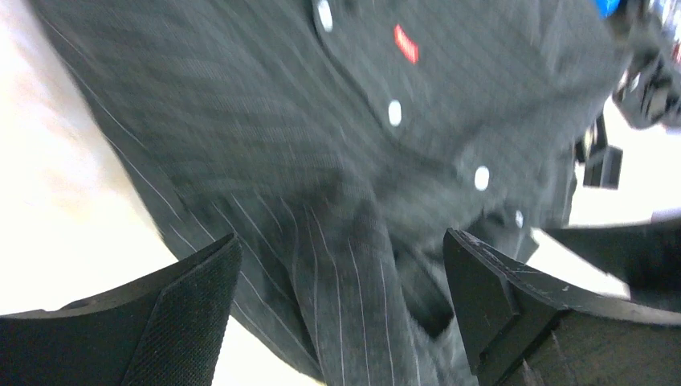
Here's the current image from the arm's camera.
Does pixel (650, 88) lie farther from the camera than pixel (249, 260)? Yes
What's the depth to pixel (283, 215)? No need to be exact. Roughly 21 cm.
Estimate how far from the lens pixel (491, 223) is. No need to be exact. Looks like 33 cm.
what depth is pixel (226, 121) at
No need to be exact. Looks like 19 cm.
which one closer to camera, pixel (379, 58) or pixel (22, 258)? That's pixel (22, 258).
Estimate the true distance between pixel (22, 258) and pixel (249, 260). No need to be exact. Around 10 cm, point to point.
